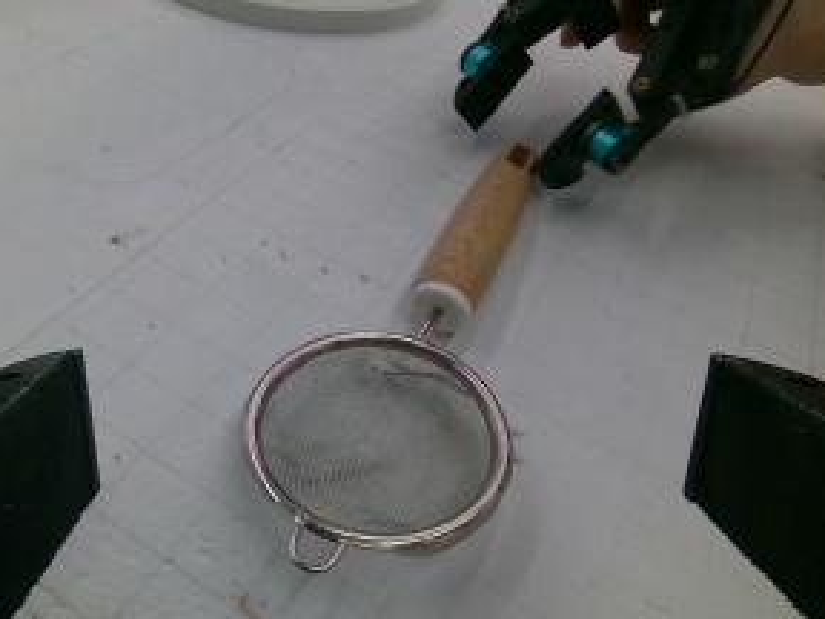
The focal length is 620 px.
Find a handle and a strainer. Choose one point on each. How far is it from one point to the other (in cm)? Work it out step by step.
Handle: at (479, 230), depth: about 21.9 cm
Strainer: at (376, 437), depth: about 18.0 cm
Offset in the image plane: about 7.8 cm
Depth offset = 21.9 - 18.0 = 3.9 cm
Straight-line distance = sqrt(offset in the image plane^2 + depth offset^2) = sqrt(7.8^2 + 3.9^2) = 8.7 cm
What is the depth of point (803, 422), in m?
0.07
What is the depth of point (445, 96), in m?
0.33
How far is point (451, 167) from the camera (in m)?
0.28
